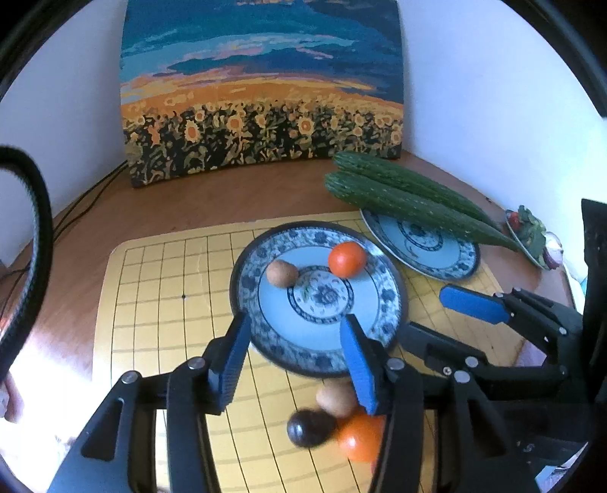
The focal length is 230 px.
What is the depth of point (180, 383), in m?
0.063
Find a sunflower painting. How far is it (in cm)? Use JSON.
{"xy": [224, 82], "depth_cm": 24.5}
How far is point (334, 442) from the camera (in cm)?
12.0
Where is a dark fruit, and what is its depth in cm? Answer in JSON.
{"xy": [310, 428], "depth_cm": 10.8}
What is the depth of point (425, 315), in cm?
19.2
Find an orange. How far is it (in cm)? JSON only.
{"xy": [346, 257], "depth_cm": 18.7}
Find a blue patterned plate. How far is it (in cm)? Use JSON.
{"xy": [437, 255], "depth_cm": 23.7}
